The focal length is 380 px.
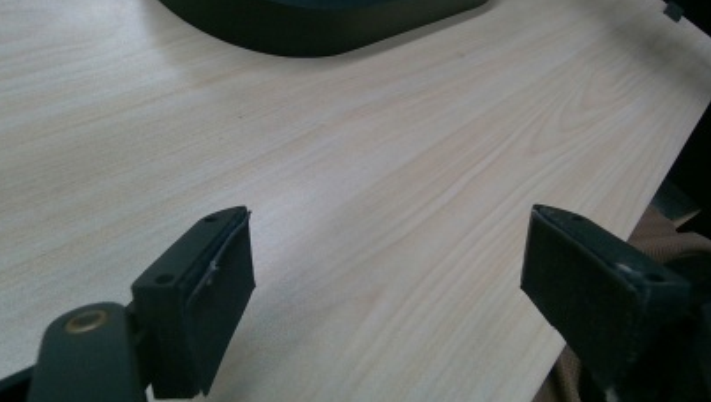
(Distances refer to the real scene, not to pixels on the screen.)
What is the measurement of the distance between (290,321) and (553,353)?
0.112 meters

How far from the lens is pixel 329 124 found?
18.7cm

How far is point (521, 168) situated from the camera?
0.713 ft

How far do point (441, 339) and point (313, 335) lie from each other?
51mm

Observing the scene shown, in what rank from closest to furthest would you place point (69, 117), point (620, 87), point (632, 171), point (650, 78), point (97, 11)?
point (69, 117), point (97, 11), point (632, 171), point (620, 87), point (650, 78)

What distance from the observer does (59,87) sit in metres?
0.150

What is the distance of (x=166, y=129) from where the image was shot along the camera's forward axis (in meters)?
0.156

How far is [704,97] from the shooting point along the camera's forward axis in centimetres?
35.7

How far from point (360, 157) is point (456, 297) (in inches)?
2.99

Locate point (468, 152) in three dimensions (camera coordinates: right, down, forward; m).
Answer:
(0.062, -0.026, 0.210)

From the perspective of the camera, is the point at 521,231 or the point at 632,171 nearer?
the point at 521,231

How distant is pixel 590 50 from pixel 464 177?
8.84 inches

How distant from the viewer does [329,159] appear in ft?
0.578

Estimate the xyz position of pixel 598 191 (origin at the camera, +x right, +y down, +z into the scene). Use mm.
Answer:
(146, -6, 230)

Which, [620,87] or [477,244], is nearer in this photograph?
[477,244]

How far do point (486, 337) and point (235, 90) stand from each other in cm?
15.5

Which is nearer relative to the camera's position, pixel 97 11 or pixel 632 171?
pixel 97 11

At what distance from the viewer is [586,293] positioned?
77 mm

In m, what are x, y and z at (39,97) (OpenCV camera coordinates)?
(-0.121, -0.040, 0.145)

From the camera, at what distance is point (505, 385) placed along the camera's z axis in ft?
0.484

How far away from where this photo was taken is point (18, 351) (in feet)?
0.346

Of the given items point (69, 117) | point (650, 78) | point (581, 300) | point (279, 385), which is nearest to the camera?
point (581, 300)

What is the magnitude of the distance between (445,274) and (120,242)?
12.5 centimetres
